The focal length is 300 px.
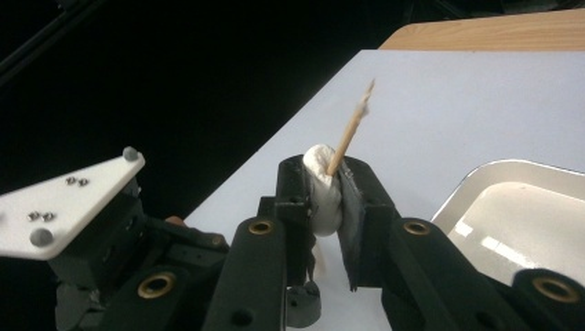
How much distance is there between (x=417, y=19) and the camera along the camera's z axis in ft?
4.237

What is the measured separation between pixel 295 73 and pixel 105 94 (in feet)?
2.052

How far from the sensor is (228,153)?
1.090m

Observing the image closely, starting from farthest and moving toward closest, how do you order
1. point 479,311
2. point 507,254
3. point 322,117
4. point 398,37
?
point 398,37
point 322,117
point 507,254
point 479,311

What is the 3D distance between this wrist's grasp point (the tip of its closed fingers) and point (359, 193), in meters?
0.032

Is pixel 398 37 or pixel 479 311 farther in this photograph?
pixel 398 37

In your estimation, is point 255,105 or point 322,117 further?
point 255,105

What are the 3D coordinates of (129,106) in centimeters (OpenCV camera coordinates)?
(-49.5, -17.7, 90.6)

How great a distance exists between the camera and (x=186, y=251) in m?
0.174

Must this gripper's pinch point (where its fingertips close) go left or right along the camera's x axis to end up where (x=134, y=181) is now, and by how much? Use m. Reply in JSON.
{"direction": "left", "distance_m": 0.092}

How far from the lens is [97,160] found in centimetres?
91.4

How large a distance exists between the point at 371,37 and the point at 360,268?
1331mm

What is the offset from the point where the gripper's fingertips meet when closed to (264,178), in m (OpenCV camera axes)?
(-0.048, 0.012, 0.308)

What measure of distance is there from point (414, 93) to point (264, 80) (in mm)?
778

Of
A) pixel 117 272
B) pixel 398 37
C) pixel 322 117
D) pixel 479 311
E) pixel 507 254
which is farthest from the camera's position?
pixel 398 37

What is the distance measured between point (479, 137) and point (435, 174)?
2.05 inches

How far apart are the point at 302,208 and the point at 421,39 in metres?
0.486

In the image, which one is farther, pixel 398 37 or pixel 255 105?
pixel 255 105

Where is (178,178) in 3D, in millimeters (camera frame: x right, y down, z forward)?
(-393, 46, 1039)

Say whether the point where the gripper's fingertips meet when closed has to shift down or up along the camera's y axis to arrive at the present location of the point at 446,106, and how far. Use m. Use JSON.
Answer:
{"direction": "up", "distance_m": 0.068}

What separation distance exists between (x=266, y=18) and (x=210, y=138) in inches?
17.71

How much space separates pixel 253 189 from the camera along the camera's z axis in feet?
1.365

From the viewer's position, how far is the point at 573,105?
240mm

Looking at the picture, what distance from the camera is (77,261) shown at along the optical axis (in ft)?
0.425

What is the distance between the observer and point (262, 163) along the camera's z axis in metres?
0.448

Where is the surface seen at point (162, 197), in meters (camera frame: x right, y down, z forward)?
(-0.450, 0.113, 1.037)

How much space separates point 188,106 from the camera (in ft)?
3.210
